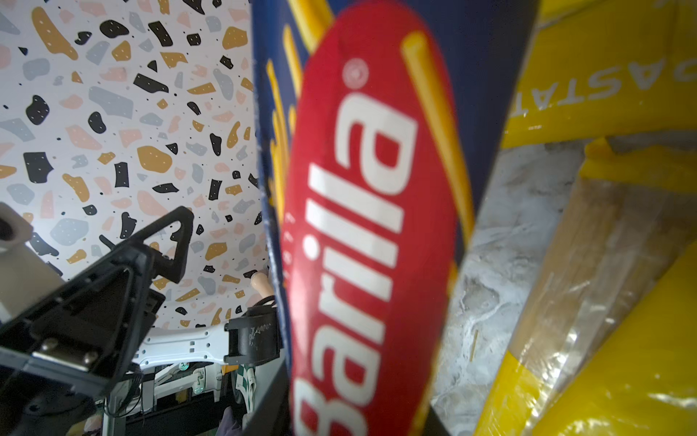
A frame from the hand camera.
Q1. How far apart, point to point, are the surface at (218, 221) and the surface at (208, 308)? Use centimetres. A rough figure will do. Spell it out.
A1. twenty-five centimetres

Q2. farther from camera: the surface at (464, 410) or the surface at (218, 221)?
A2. the surface at (218, 221)

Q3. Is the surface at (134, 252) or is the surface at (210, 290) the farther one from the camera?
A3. the surface at (210, 290)

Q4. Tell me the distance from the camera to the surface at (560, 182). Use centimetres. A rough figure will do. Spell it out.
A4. nineteen centimetres

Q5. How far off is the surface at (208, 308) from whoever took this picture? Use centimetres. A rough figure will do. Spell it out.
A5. seventy-one centimetres

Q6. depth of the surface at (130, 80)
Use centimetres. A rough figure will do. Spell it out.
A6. fifty-one centimetres

